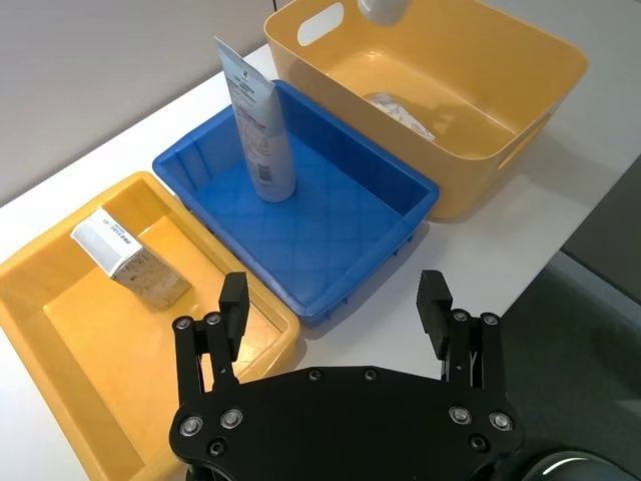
**Question:** How far does the camera sit from pixel (617, 120) in cm?
**Answer:** 52.3 centimeters

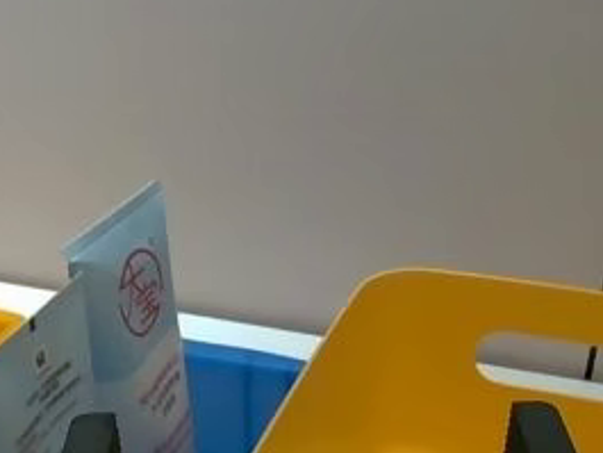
**Question:** How far does the camera sit from pixel (142, 240) in cm?
**Answer:** 36.8 centimeters

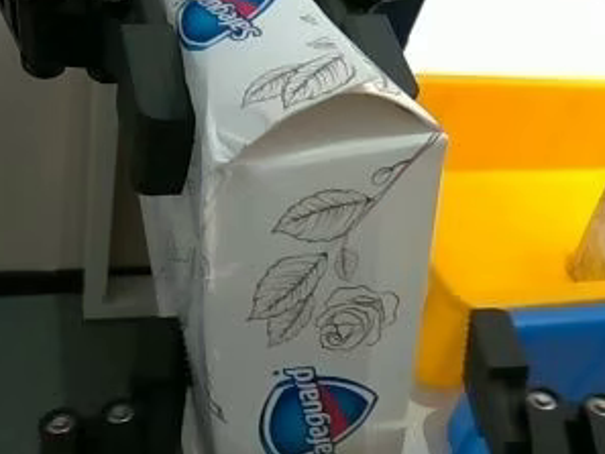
**Question:** How far does the camera sit from pixel (25, 432) in cm?
**Answer:** 108.9 centimeters

